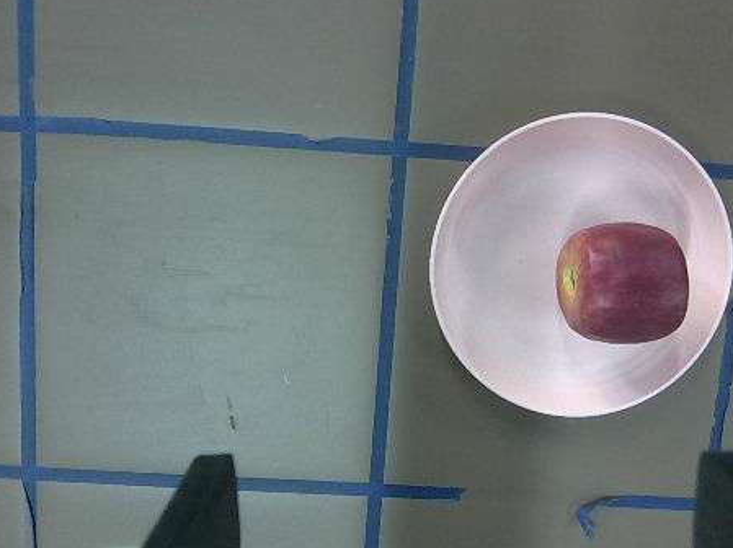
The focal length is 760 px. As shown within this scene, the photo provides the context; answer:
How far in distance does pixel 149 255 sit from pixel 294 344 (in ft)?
0.362

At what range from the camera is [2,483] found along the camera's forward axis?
0.526m

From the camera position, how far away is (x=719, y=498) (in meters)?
0.129

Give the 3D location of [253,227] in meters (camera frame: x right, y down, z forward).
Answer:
(-0.073, -0.030, 0.500)

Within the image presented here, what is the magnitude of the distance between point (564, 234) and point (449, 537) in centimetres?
22.6

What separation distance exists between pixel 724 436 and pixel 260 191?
360 millimetres

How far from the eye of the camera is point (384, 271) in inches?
19.84

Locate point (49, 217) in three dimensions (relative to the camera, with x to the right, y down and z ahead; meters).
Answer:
(-0.202, -0.036, 0.500)

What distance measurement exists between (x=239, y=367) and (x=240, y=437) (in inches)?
1.93

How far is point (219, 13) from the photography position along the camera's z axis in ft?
1.579

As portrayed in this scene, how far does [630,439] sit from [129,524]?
35.0cm

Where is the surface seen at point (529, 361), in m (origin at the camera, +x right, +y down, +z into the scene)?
(0.108, 0.058, 0.501)

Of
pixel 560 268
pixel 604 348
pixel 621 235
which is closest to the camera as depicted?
pixel 621 235

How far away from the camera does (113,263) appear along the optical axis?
50.4cm

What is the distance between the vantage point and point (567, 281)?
461mm

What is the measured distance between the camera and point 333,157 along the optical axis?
1.619 feet

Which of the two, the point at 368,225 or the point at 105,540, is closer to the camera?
the point at 368,225

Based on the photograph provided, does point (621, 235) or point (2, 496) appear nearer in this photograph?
point (621, 235)

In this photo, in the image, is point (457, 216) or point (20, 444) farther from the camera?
point (20, 444)

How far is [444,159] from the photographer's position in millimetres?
493

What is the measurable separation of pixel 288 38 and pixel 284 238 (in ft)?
0.413

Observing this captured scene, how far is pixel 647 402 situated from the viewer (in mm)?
516

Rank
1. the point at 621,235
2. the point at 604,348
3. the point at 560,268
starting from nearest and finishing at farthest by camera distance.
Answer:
the point at 621,235, the point at 560,268, the point at 604,348
